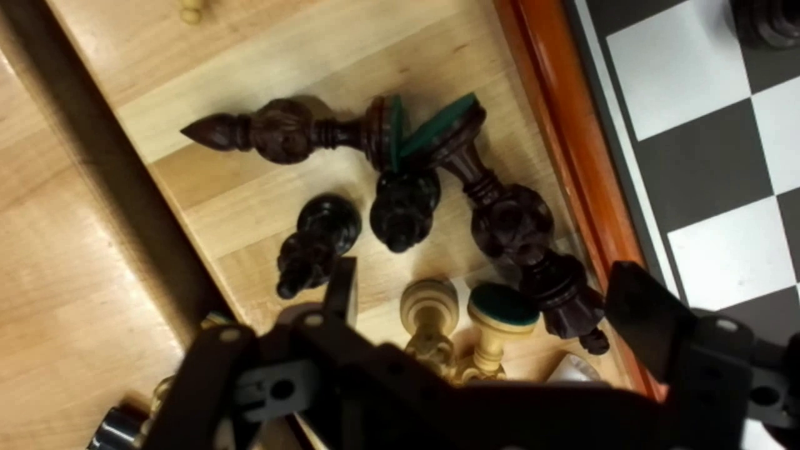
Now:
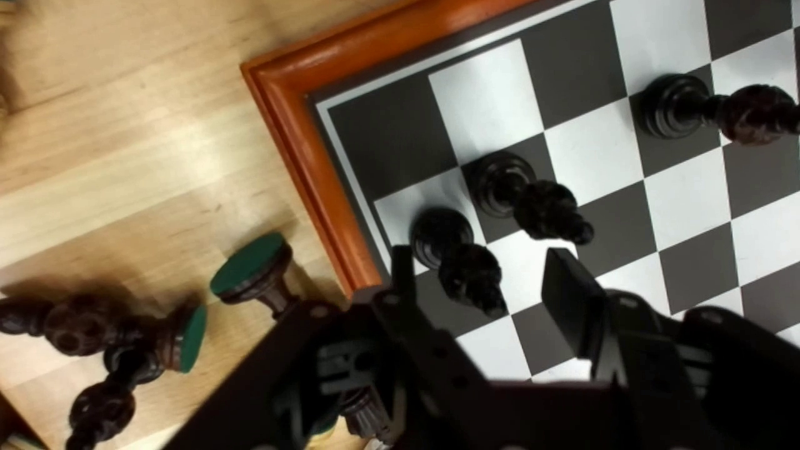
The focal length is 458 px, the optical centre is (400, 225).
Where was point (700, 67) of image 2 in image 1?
out of view
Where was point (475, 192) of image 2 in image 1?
[745, 13]
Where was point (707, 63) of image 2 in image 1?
out of view
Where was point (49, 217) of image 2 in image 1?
[256, 79]
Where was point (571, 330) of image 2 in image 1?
on the gripper
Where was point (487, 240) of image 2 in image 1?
[749, 87]
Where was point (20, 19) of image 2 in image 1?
out of view
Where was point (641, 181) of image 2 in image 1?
out of view
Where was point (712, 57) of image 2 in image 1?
out of view
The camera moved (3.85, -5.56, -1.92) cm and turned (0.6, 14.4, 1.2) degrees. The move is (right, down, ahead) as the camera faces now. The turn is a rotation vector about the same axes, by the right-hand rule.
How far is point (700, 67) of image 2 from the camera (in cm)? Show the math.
In image 1: out of view, so can't triangulate
Estimated depth ≈ 20.0 cm
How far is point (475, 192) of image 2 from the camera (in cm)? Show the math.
In image 1: (745, 13)
Lens distortion: small
Without the rotation = (745, 13) rotated by (-0.6, -14.4, -1.2) degrees = (586, 42)
Disparity in y = 42 - 192 = -150 px
Pixels from centre = 42 - 225 = -183 px
Depth = (focal length · move down - pixels from centre · move ahead) / disparity = (458 · (-5.56) - (-183) · (-1.92)) / (-150) = (-2546.48 - 351.36) / (-150) = -2897.84 / (-150) = 19.3 cm
